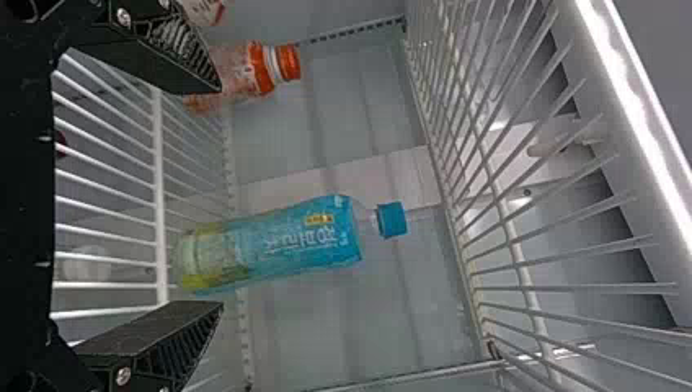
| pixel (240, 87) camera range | 36.7 centimetres |
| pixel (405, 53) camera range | 52.0 centimetres |
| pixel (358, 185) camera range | 47.7 centimetres |
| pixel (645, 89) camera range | 11.9 centimetres |
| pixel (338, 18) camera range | 49.0 centimetres |
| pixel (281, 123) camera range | 52.2 centimetres |
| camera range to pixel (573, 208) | 44.6 centimetres |
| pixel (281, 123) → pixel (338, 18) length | 16.6 centimetres |
